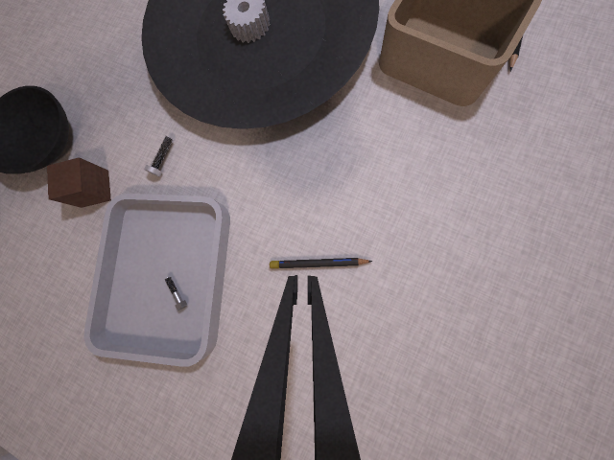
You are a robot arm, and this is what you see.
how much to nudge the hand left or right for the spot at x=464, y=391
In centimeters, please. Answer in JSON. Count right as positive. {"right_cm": 12.8}
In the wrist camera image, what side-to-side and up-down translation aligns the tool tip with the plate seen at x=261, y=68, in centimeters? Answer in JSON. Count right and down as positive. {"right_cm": -4.4, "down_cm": -14.6}
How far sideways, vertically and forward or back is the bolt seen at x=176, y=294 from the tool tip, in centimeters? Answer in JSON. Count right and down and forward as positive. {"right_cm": -11.6, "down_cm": 5.9, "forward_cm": 9.0}
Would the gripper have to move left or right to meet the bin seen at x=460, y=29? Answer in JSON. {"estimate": "right"}
